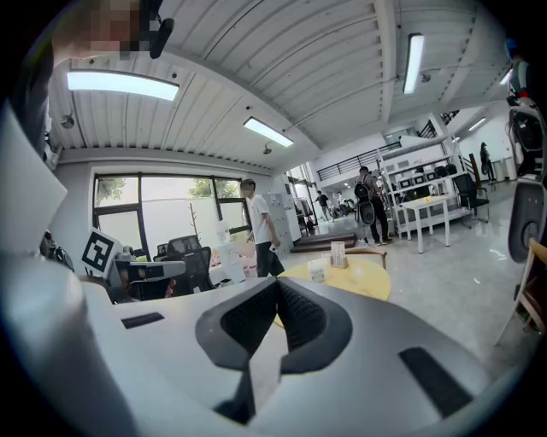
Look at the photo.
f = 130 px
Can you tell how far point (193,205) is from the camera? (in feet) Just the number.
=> 8.8
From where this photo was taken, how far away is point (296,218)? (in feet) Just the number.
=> 14.5
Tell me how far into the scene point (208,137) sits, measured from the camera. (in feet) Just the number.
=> 7.0
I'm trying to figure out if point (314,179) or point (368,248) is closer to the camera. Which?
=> point (368,248)
